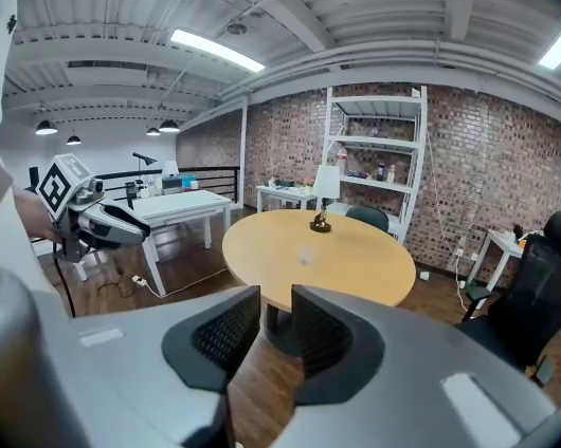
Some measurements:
The camera is separated from the spot at (293,215) by 1.19 meters.
The distance from the camera to the spot at (245,94) comes out to 2.80 meters.
Measured from the camera, the spot at (172,165) is 1.73 meters away.
Seen from the camera, the spot at (321,82) lies at a depth of 1.92 meters.
The spot at (321,82) and the spot at (229,259) sit about 2.80 meters from each other.
The camera sees the spot at (183,148) at a depth of 5.66 meters.
